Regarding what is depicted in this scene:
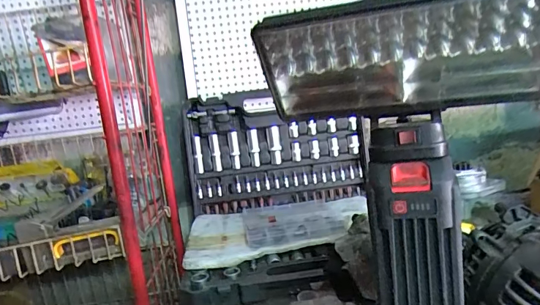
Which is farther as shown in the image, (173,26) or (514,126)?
(514,126)

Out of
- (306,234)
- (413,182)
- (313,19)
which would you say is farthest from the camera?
(306,234)

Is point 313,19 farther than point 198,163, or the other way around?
point 198,163

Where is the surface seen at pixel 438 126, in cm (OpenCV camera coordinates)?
(14.1, -2.2, 34.2)

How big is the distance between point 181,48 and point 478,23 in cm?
67.8

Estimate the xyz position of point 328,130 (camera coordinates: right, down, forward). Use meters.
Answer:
(0.130, -0.048, 0.899)

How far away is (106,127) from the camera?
580 mm

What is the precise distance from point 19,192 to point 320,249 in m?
0.596

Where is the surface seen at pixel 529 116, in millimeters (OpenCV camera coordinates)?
(644, -90, 1013)

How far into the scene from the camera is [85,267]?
92.6 cm

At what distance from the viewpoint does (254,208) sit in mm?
870

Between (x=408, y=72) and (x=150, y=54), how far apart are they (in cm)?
63.9

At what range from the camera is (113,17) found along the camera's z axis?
0.762 meters

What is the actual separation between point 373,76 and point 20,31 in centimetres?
76.8

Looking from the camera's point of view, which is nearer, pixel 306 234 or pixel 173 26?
pixel 306 234

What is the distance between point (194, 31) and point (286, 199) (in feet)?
1.329

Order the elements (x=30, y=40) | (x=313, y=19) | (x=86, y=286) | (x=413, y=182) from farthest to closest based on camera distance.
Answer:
(x=86, y=286) > (x=30, y=40) > (x=413, y=182) > (x=313, y=19)

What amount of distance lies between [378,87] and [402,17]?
0.219 feet

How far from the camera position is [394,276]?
0.362m

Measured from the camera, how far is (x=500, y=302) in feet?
1.194

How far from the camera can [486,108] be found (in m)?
0.991

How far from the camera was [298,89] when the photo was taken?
1.152 feet

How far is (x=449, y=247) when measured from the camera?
0.344 metres
